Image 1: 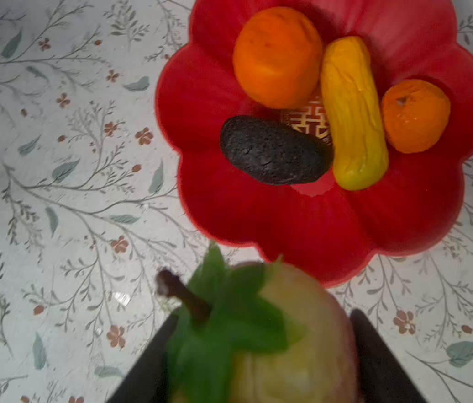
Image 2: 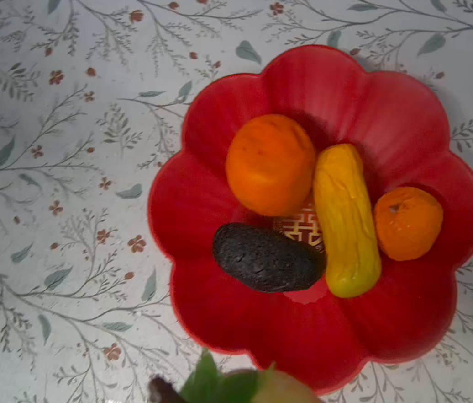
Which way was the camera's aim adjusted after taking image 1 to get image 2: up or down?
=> up
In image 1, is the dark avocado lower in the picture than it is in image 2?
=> no
